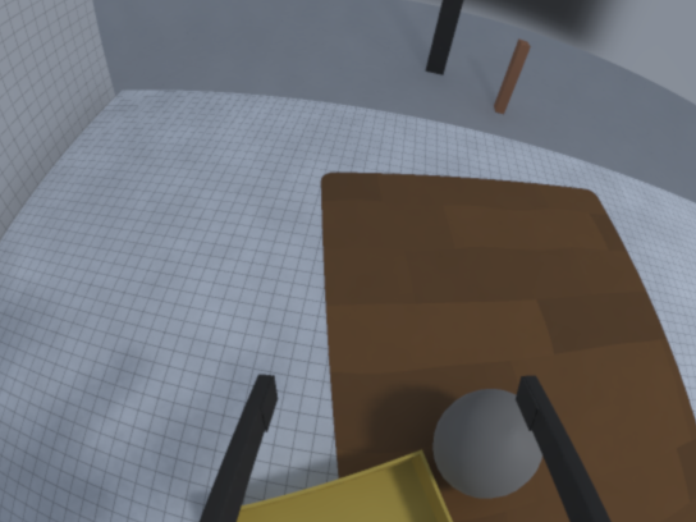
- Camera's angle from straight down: 37°
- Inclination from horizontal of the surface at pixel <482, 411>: 35°
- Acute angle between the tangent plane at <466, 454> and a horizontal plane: 49°
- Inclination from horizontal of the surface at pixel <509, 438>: 8°
